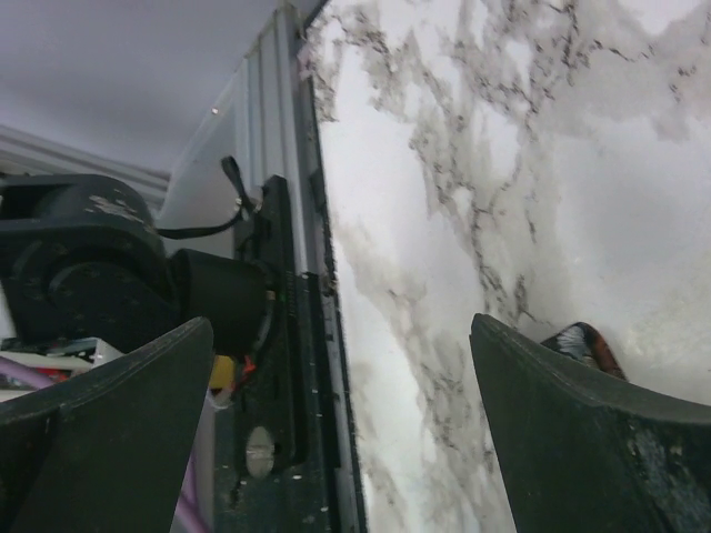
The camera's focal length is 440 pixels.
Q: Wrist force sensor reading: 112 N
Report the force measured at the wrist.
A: 112 N
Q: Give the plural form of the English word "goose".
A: Geese
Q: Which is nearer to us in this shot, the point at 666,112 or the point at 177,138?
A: The point at 666,112, it seems.
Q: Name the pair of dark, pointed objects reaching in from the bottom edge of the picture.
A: Gripper fingers
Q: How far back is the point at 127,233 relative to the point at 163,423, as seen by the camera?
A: That's about 0.092m.
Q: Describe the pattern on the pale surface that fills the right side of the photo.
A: It has irregular grey-brown, marble-like veins running across a whitish background.
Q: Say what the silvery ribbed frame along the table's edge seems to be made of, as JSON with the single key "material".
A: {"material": "metal"}
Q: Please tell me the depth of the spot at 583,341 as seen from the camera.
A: Close to 0.134m.
